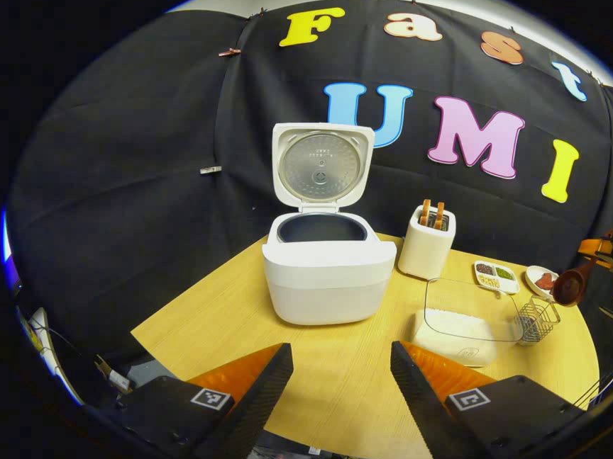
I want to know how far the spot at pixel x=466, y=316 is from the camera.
approx. 37.5 cm
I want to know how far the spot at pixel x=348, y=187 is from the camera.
approx. 56.9 cm
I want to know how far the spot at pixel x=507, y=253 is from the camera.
approx. 63.1 cm
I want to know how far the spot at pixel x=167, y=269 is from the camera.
approx. 85.6 cm
